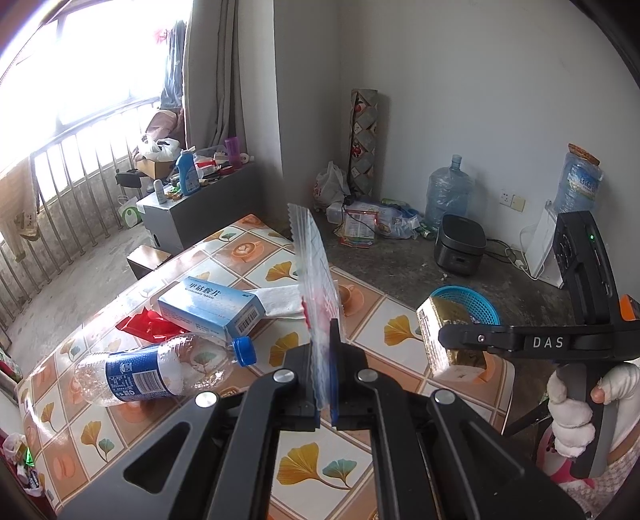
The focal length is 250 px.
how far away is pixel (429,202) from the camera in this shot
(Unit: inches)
49.6 inches
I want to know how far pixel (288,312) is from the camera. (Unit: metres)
0.319 metres
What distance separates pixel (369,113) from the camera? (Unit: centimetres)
119.0 centimetres
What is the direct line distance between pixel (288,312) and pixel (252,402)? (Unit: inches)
10.1 inches
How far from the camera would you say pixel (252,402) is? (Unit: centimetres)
6.3 centimetres
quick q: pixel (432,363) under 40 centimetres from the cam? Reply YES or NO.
YES
